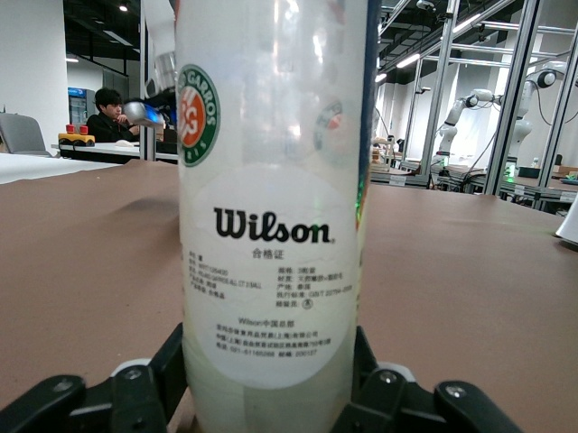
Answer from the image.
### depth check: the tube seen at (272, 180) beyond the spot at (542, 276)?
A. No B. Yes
A

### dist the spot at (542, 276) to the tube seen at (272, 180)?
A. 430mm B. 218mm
A

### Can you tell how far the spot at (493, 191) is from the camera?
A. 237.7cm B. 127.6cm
B

